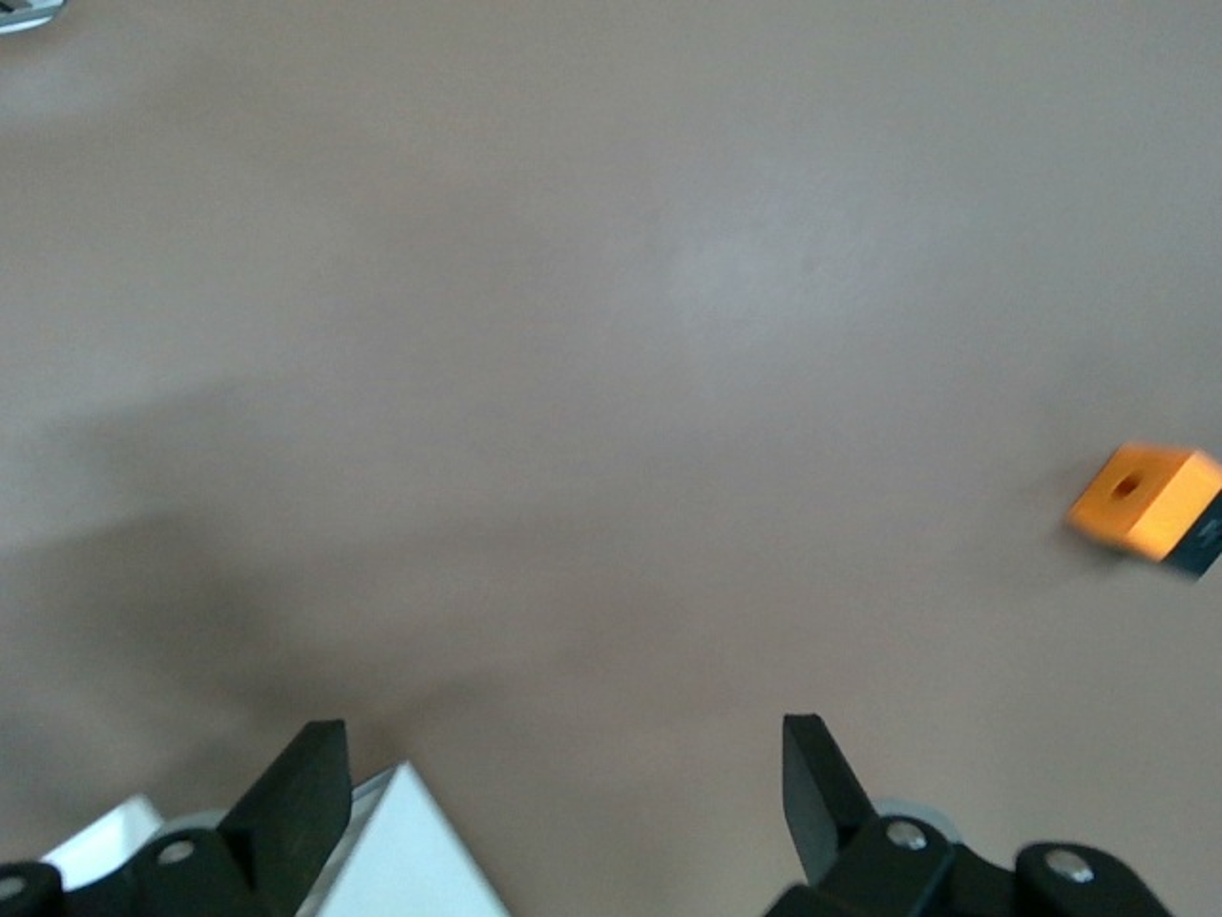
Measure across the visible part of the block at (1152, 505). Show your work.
Real size ≈ 8.4 cm
Opposite edges: (1136, 554), (1173, 447)
Size in the image = √((1173 − 1136)² + (554 − 447)²) = 113 px
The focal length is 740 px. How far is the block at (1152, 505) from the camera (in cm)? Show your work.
Depth = focal length × real size ÷ size in the image = 740 × 8.4 ÷ 113 = 55.0 cm
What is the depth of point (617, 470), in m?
0.594
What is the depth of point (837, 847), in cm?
11.5
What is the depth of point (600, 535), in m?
0.600
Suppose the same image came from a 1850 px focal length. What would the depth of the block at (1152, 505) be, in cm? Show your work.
Depth = focal length × real size ÷ size in the image = 1850 × 8.4 ÷ 113 = 137.5 cm
